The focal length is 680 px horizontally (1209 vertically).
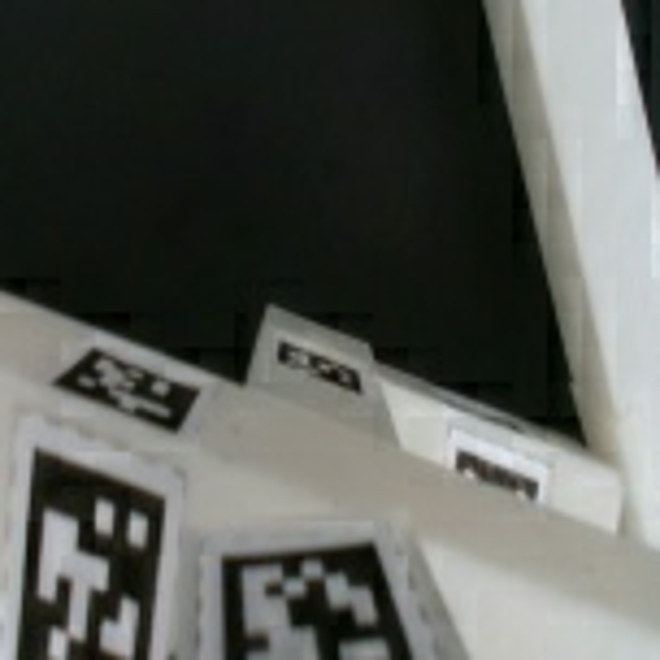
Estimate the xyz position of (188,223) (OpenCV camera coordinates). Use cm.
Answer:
(-4.1, -1.8, 19.8)

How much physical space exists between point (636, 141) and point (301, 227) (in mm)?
86

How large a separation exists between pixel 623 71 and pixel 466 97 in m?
0.043

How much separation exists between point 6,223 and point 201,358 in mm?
60

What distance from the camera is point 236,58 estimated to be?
0.195 metres

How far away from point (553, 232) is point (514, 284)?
0.075 feet

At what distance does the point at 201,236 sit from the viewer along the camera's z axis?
7.82 inches

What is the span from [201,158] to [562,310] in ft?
0.334

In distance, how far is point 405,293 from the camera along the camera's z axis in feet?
0.665

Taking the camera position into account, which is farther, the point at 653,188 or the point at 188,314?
the point at 188,314

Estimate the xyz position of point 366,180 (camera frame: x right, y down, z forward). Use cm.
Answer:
(1.1, -2.4, 20.0)

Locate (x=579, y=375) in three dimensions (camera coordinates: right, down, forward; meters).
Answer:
(0.064, 0.007, 0.183)

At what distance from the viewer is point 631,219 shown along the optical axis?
17.1 centimetres

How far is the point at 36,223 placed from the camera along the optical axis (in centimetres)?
19.5

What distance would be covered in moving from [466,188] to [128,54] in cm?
9.9

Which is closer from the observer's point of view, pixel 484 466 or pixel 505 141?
pixel 484 466

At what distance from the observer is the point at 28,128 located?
0.629 feet

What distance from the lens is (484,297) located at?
0.669ft

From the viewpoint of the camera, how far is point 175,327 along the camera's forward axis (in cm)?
20.0

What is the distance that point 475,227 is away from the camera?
0.665 feet

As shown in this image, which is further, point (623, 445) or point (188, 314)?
point (188, 314)
